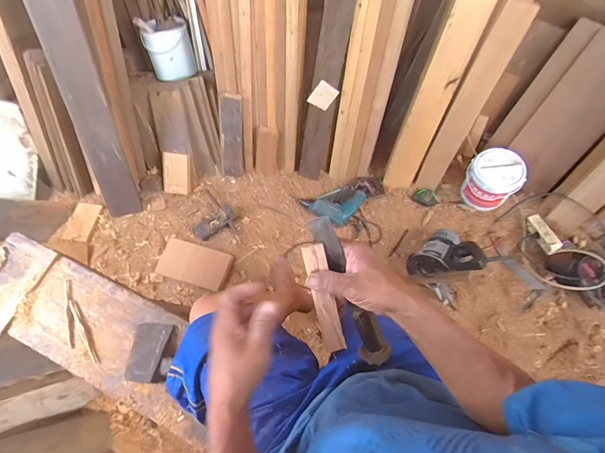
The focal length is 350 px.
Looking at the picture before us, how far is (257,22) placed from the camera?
107.2 centimetres

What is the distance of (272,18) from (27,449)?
129.1 centimetres

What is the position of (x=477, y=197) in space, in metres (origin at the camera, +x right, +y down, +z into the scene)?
(0.704, -0.119, 1.421)

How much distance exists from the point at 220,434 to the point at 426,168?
4.215 feet

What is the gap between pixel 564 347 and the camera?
1253 millimetres

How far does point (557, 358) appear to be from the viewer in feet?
4.03

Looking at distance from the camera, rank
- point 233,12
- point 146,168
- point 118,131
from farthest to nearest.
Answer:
point 146,168
point 118,131
point 233,12

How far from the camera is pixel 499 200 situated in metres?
1.41

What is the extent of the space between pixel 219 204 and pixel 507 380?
49.59 inches

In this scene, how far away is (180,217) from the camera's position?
4.755 feet

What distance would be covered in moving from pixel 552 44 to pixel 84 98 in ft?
4.76

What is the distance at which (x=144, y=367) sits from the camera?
665 mm

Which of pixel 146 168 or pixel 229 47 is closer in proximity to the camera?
pixel 229 47

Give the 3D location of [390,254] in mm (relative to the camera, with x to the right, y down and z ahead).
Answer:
(346, 111, 1389)

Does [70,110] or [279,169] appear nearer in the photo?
[70,110]

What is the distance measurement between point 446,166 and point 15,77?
1626 mm

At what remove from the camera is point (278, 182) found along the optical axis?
4.886ft

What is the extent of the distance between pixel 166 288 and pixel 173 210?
32.4 cm

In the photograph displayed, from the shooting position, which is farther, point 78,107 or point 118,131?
point 118,131

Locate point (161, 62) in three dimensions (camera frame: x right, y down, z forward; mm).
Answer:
(-562, -653, 1402)

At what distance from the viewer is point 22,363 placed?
1040mm

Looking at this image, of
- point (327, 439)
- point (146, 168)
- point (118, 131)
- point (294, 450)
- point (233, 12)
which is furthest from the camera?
point (146, 168)

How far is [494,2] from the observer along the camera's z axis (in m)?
0.92
